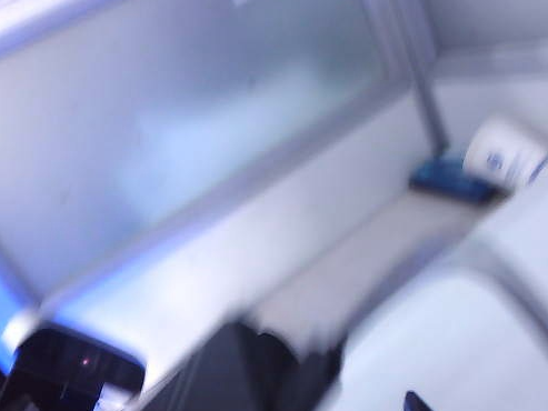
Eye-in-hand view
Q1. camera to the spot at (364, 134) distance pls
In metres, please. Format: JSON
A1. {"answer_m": 0.703}

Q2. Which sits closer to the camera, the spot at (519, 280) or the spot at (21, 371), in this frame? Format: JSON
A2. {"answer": "spot at (21, 371)"}

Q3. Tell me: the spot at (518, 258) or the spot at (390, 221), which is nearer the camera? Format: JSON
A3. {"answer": "spot at (518, 258)"}

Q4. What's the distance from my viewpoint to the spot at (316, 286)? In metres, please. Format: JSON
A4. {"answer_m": 0.644}

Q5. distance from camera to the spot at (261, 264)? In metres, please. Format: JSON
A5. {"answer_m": 0.663}

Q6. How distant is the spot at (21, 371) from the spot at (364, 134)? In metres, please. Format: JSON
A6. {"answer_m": 0.550}

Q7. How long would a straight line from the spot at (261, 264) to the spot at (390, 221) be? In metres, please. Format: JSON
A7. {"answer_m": 0.189}

